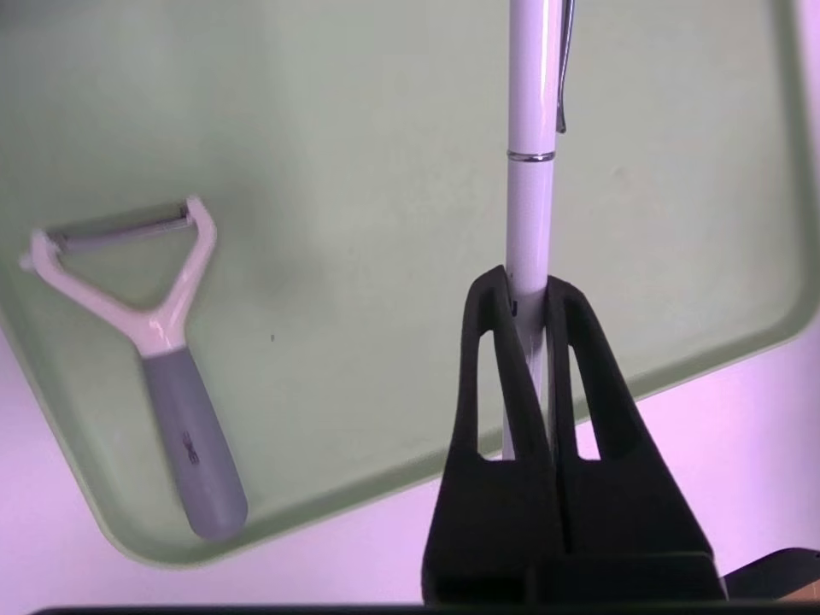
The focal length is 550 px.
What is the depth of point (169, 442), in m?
0.224
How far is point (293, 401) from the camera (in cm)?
25.2
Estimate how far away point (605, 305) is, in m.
0.284
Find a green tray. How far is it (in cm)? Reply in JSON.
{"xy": [310, 109], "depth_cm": 23.5}
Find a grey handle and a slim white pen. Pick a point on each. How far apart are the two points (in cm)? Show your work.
Grey handle: at (196, 449), depth ≈ 22.4 cm
Slim white pen: at (538, 39), depth ≈ 9.0 cm
Difference across the image ≈ 16.2 cm
Depth difference = 22.4 - 9.0 = 13.4 cm
Total distance = √(difference across the image² + depth difference²) = √(16.2² + 13.4²) = 21.0 cm
